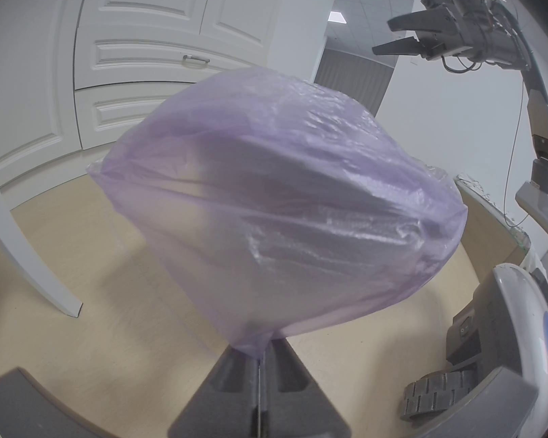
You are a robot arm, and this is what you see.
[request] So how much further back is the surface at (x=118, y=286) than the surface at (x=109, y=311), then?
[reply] 0.034m
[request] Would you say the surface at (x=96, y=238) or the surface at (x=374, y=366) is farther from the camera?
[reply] the surface at (x=96, y=238)
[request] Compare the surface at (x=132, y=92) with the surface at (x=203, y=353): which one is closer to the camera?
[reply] the surface at (x=203, y=353)
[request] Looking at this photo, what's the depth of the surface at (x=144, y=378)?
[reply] 0.122m
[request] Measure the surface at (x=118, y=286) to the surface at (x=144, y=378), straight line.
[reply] 0.145m
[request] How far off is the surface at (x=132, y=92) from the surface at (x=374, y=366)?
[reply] 0.880m
